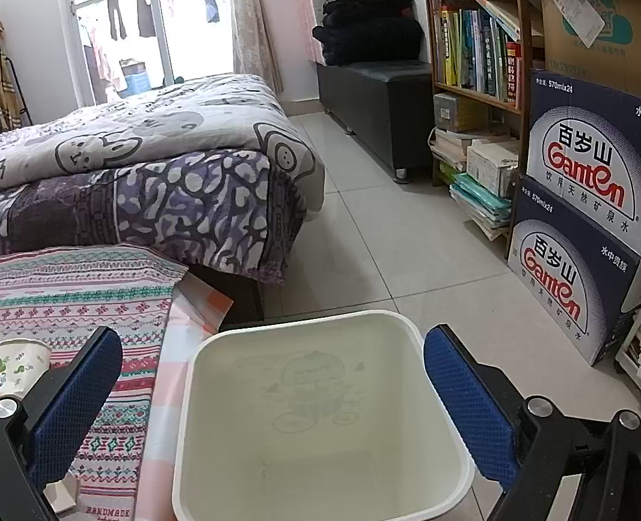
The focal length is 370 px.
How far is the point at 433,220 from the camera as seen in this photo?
1064 mm

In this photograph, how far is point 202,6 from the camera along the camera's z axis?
2.052m

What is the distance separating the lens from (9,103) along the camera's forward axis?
1.799 meters

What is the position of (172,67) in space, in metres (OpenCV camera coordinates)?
(-1.044, -1.389, 2.268)

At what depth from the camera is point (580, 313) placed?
0.580 metres

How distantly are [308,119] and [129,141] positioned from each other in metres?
1.832

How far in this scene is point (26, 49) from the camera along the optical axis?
5.823ft

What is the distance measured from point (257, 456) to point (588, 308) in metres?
0.616

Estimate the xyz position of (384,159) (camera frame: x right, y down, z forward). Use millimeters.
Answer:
(241, -367, 1319)

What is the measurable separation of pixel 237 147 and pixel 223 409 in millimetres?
448

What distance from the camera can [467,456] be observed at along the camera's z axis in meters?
0.235

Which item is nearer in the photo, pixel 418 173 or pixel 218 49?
pixel 418 173

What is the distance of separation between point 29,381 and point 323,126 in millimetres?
2076

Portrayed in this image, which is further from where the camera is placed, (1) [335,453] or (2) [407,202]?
(2) [407,202]

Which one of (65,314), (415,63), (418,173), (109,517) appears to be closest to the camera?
(109,517)

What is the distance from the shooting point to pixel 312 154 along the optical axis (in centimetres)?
74.2

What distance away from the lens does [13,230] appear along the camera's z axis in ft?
1.778

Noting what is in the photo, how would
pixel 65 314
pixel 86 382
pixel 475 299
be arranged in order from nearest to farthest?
pixel 86 382 < pixel 65 314 < pixel 475 299

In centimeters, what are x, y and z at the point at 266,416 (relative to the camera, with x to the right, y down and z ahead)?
(-6.3, 19.7, 43.5)

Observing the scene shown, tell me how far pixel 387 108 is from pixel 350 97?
1.666ft

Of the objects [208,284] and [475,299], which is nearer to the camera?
[208,284]

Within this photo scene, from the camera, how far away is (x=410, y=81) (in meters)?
1.063

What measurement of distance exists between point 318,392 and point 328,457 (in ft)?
0.396
